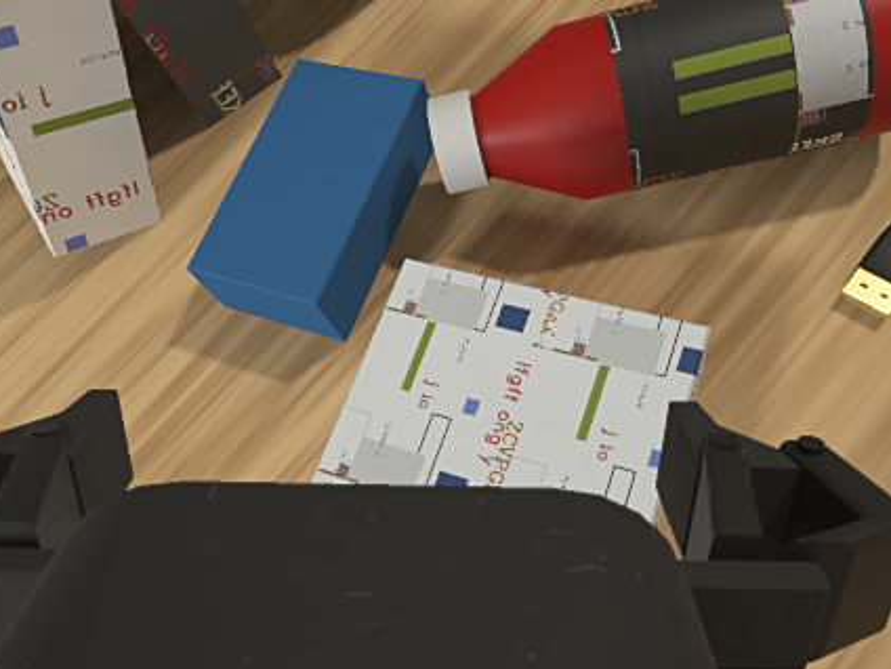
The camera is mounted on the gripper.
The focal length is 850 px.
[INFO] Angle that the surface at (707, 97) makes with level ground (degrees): 48
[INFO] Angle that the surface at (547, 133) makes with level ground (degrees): 53
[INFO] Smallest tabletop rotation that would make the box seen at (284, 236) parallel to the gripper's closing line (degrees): 69
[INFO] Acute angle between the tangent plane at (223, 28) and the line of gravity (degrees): 0
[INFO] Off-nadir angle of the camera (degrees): 29
